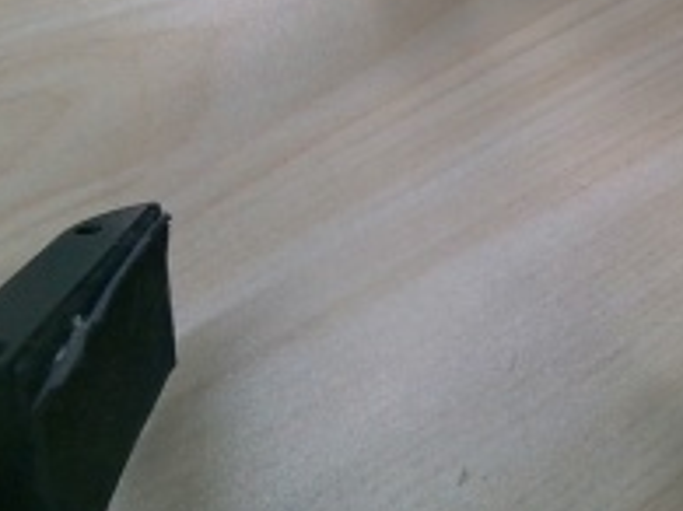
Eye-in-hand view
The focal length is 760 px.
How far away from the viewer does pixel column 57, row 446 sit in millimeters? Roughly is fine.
roughly 69 millimetres
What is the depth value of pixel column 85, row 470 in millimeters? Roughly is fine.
roughly 74 millimetres
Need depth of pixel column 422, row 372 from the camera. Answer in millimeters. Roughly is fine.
roughly 117 millimetres
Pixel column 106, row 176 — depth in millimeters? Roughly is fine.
roughly 132 millimetres
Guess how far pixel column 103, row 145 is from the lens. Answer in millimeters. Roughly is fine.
roughly 134 millimetres
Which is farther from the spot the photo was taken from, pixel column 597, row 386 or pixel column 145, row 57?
pixel column 145, row 57
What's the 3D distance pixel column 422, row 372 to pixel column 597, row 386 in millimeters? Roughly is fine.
roughly 27 millimetres
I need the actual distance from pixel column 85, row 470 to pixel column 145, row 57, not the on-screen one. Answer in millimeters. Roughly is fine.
roughly 91 millimetres
